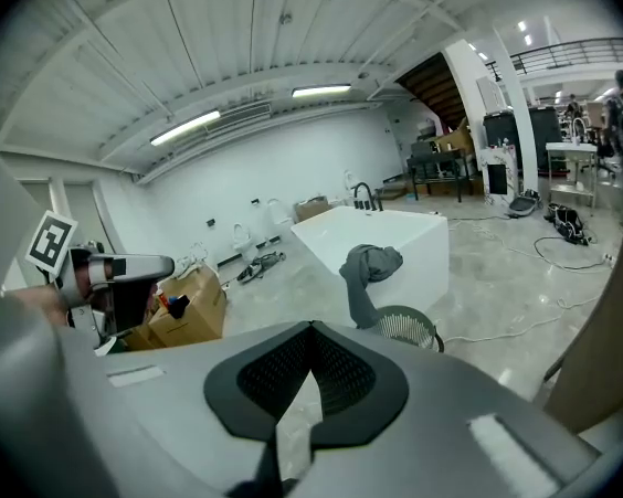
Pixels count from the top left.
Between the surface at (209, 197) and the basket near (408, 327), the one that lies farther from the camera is the surface at (209, 197).
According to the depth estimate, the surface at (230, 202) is 3.35 m from the camera.
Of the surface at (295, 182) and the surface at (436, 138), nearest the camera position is the surface at (436, 138).
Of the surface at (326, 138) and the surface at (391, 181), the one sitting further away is the surface at (391, 181).
